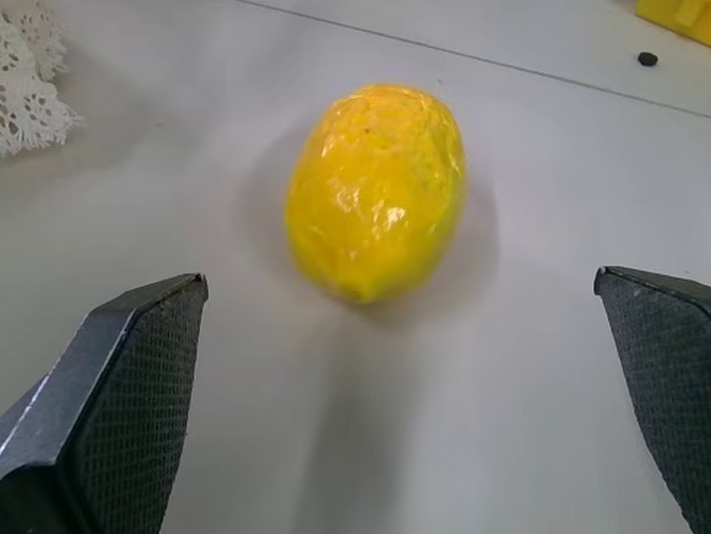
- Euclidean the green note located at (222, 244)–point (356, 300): not in frame
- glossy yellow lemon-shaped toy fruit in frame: yes
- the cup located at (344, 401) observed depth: no cup in view
